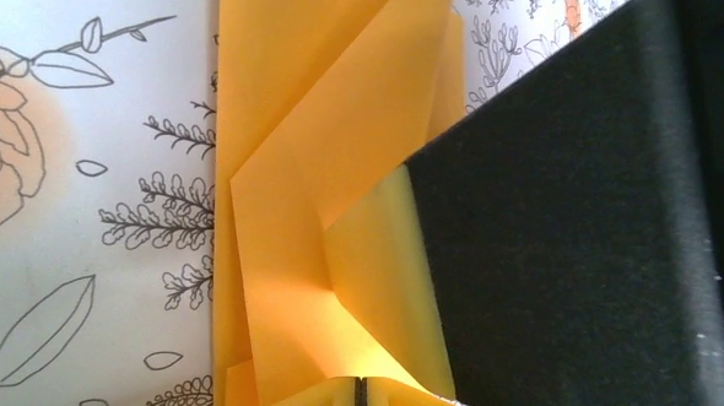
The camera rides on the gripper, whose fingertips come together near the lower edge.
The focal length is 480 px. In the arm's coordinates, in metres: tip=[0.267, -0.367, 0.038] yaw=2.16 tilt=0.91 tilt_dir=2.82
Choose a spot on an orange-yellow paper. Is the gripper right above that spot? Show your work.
Orange-yellow paper: at (340, 59)
Going straight down, the gripper lands at: (360, 400)
Error right in the picture ~ 0.011 m (measured in the arm's xy plane; from this camera angle, the point appears left of the landing spot)
Error up in the picture ~ 0.076 m
Picture right, in the arm's axes = (cos(yaw), sin(yaw)) = (cos(2.16), sin(2.16)) = (-0.556, 0.831)
Picture up, in the arm's axes = (-sin(yaw), cos(yaw)) = (-0.831, -0.556)
Move = error right * picture right + error up * picture up = 0.011 * (-0.556, 0.831) + 0.076 * (-0.831, -0.556) = (-0.069, -0.033) m
Goal = tip + move = (0.267, -0.367) + (-0.069, -0.033) = (0.198, -0.400) m
Distance to move = sqrt((-0.069)**2 + (-0.033)**2) = 0.076 m
Lined up (within 0.02 m)? 0.076 >= 0.02, so no
